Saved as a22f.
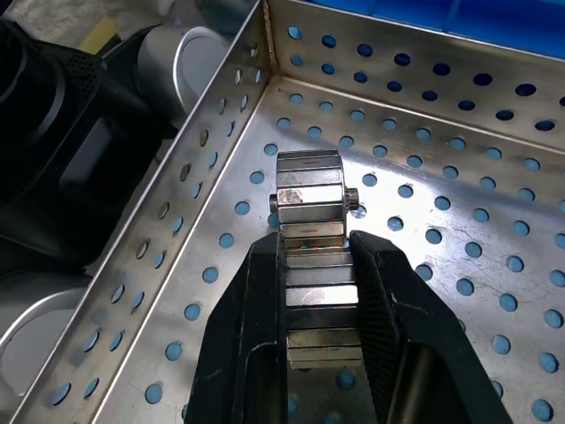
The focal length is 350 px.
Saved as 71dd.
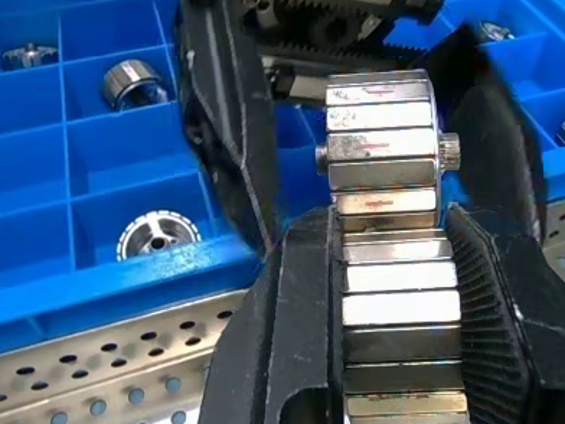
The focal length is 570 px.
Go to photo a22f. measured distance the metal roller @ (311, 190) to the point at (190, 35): 25.0 cm
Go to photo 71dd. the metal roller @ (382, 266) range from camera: 8.6 cm
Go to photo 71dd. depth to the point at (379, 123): 9.7 cm
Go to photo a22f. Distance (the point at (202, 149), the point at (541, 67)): 11.8 cm
